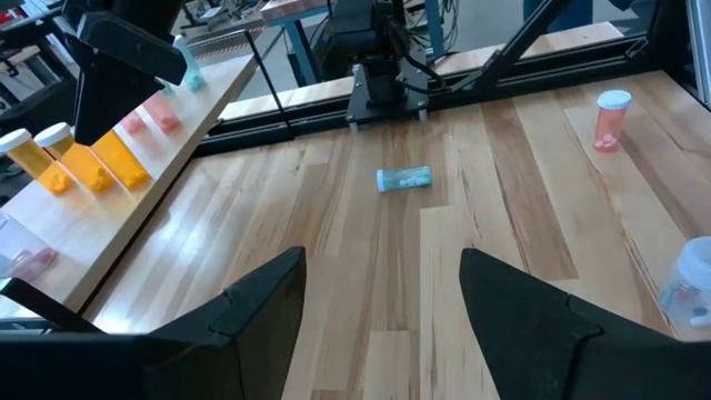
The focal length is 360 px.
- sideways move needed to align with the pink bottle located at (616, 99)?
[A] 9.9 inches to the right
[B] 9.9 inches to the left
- A
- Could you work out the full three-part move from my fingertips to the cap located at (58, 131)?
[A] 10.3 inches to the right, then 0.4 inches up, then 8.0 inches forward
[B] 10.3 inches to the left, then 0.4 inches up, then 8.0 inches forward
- B
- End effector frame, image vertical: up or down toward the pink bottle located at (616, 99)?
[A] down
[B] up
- B
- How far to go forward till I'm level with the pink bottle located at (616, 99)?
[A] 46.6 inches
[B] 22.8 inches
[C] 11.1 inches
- C
